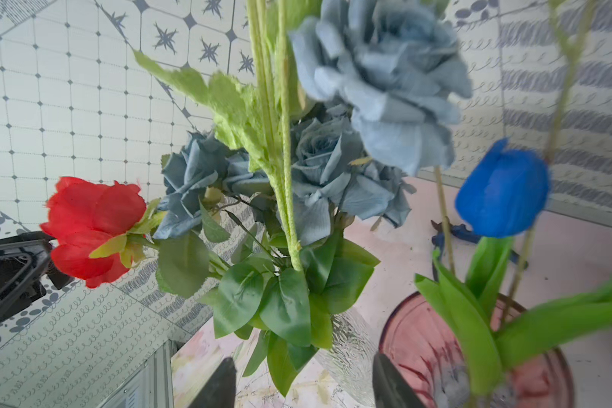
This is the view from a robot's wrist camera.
Looking down the gripper's axis, the fingertips are behind the blue tulip at pixel (503, 192) by 5.2 centimetres.
From the hand's current position, the blue tulip at pixel (503, 192) is to the right.
